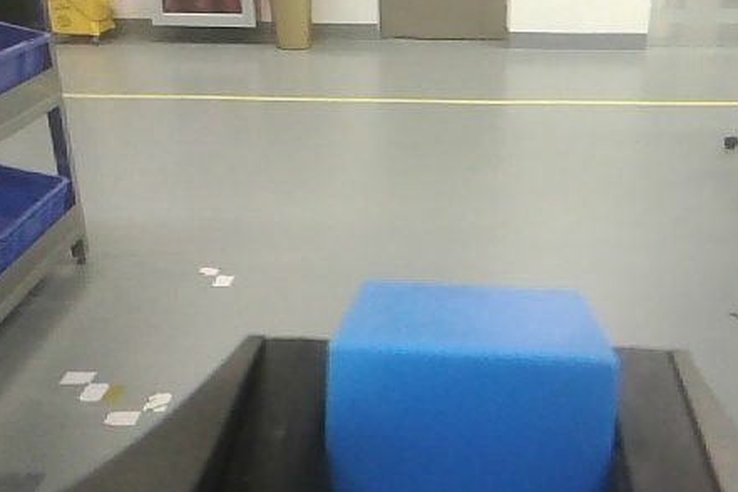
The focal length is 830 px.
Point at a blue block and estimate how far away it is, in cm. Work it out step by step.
Pixel: (474, 394)
Edge pixels: (328, 445), (609, 458)
Span in pixels = sqrt((609 - 328)^2 + (458 - 445)^2) = 281 px
Actual span: about 3.2 cm
Distance from the camera = focal length * actual span / span in pixels = 830 * 3.2 / 281 = 9.5 cm
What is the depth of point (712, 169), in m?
3.178
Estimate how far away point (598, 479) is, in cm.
9.4
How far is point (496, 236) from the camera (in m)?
2.584
